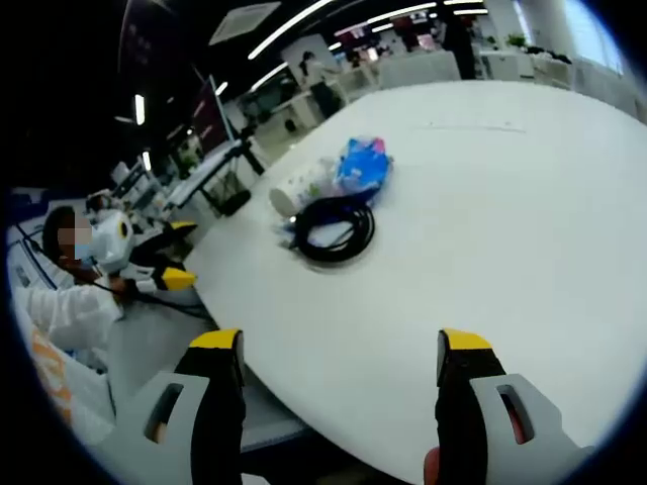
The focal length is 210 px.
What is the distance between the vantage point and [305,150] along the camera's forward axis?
66.0 centimetres

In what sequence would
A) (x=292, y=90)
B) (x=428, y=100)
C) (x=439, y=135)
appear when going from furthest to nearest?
(x=292, y=90) → (x=428, y=100) → (x=439, y=135)

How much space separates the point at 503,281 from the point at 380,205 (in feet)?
0.668

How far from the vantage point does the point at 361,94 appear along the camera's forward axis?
7.375 feet

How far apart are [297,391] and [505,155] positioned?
1.492 feet

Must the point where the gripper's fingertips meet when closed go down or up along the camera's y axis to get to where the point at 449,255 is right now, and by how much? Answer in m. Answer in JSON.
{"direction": "up", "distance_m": 0.035}

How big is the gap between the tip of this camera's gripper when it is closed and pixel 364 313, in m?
0.087

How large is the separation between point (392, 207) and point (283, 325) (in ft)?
0.713

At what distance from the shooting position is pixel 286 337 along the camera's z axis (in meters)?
0.225

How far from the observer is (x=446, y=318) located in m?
0.167

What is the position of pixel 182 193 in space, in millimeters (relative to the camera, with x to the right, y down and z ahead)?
(-477, -133, 535)

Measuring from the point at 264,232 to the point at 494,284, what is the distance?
0.386 meters

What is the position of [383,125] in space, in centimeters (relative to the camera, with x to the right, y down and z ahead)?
(13.7, -31.4, 54.2)

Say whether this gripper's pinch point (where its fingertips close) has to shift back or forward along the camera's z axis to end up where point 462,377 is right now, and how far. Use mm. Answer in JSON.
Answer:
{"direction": "back", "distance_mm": 78}

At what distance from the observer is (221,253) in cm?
43.7

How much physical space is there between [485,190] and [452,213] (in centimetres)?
7.0

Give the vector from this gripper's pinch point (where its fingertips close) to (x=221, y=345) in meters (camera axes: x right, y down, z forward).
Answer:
(-0.065, -0.003, -0.046)

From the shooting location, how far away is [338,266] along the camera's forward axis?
0.268m

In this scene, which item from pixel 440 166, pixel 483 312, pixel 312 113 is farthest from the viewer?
pixel 312 113

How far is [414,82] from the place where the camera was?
0.868 meters

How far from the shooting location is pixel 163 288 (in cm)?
21.7

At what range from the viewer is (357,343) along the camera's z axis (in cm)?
19.0

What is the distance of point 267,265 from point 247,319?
9.7 centimetres

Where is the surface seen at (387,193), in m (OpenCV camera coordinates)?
(0.082, -0.067, 0.325)

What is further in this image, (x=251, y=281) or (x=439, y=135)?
(x=439, y=135)

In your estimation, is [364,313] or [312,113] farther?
[312,113]
